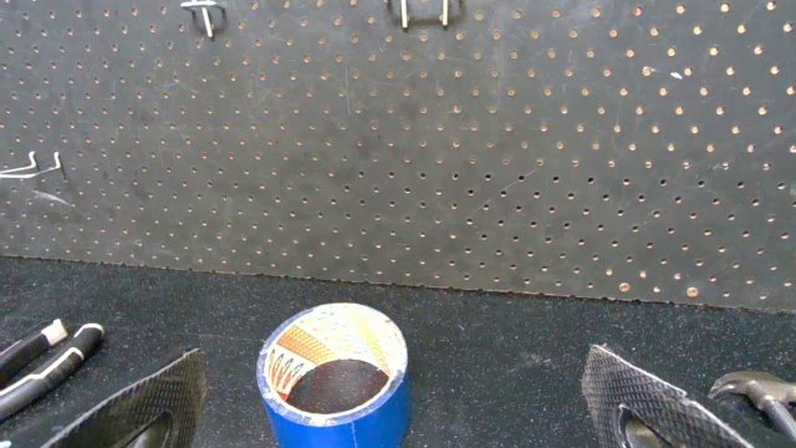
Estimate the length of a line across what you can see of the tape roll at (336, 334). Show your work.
Actual span ≈ 8.4 cm
Opposite edges: (256, 375), (407, 375)
Span in pixels = 407 - 256 = 151 px
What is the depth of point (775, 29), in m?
0.250
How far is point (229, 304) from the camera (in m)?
0.357
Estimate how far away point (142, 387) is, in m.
0.074
